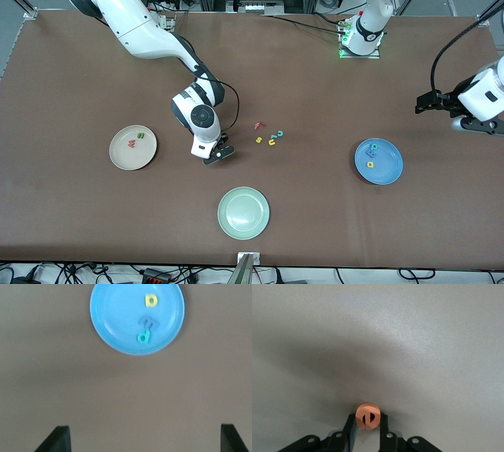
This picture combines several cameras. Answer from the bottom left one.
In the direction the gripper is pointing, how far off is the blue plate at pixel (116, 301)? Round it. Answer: Approximately 15 inches.
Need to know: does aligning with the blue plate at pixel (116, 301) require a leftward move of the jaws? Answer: Yes.
